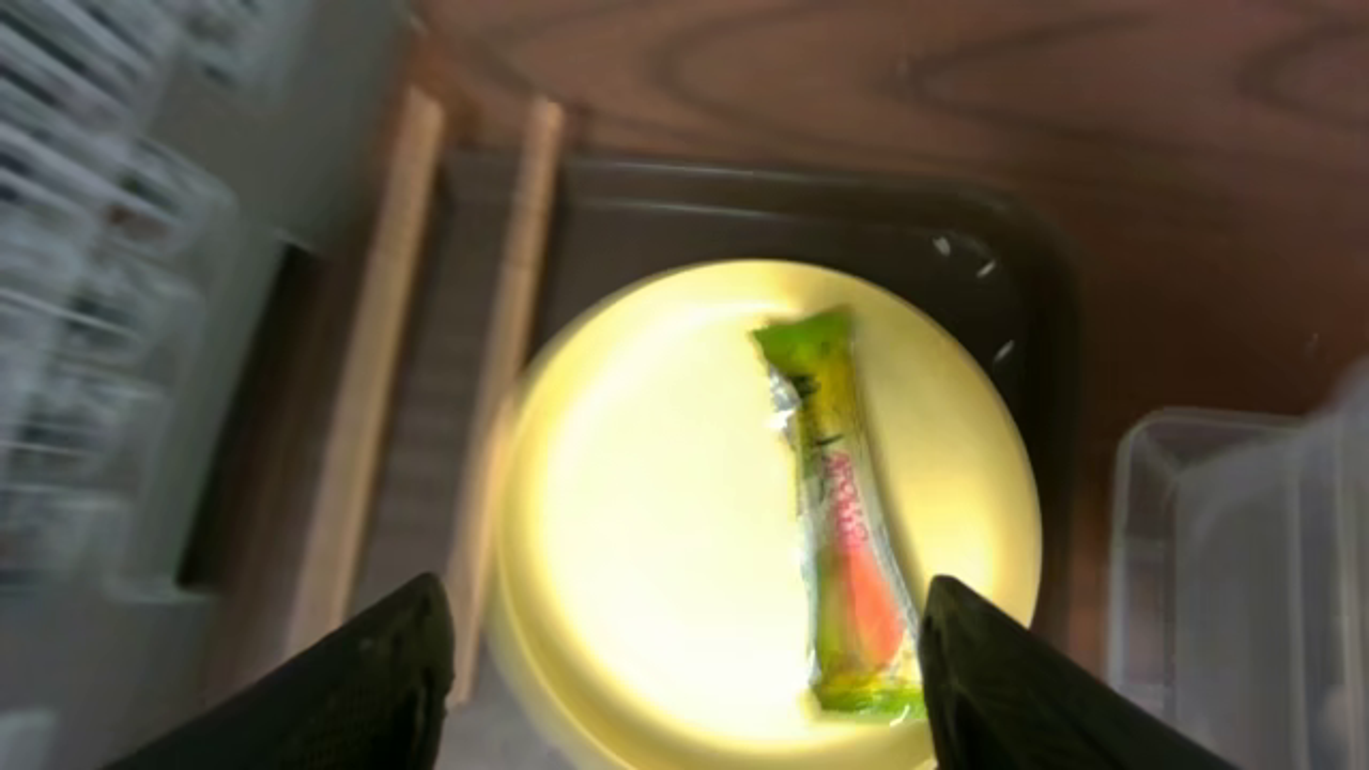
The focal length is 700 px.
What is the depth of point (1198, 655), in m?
0.217
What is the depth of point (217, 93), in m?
0.258
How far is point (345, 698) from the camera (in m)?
0.067
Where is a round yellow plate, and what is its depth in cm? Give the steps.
Position in the image: (649, 584)
Opposite edges: (499, 515), (1036, 515)
Size in pixels = 1036 - 499 = 537 px
Physical size: about 18.7 cm
Distance from the camera = focal length * physical size / size in pixels = 700 * 18.7 / 537 = 24.4 cm
